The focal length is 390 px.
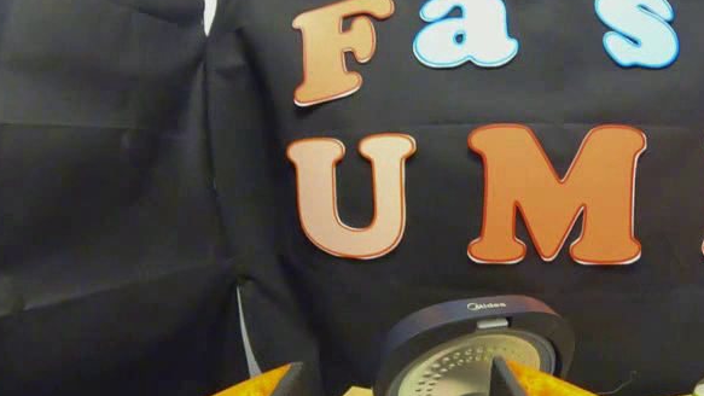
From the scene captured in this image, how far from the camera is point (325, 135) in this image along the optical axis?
0.903m

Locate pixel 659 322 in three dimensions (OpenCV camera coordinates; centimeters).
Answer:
(64.2, 30.3, 58.1)

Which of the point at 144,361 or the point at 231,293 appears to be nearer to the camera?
the point at 144,361

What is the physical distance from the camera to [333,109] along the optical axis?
2.925 ft

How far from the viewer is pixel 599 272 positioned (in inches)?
25.30

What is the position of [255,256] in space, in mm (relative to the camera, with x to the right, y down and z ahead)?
(-280, 189, 1073)

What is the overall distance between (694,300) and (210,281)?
119.8 centimetres

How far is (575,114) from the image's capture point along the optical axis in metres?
0.649

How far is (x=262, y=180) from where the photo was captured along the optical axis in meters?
1.065

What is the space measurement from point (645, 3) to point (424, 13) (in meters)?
0.526

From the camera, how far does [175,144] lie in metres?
0.960

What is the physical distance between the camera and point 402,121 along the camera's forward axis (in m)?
0.812

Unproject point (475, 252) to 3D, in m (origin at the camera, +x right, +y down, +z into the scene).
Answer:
(0.249, 0.128, 0.748)

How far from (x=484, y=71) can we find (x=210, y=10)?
938 millimetres

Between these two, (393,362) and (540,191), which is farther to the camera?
(540,191)

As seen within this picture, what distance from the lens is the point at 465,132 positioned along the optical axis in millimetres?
745

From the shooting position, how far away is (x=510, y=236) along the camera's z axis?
713 millimetres

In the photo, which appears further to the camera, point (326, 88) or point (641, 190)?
point (326, 88)

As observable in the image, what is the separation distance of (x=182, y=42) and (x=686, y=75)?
131.3cm

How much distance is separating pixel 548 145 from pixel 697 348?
640mm

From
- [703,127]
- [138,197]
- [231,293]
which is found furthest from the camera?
[231,293]

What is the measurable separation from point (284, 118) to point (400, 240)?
0.456 m

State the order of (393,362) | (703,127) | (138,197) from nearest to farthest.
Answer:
(393,362)
(703,127)
(138,197)
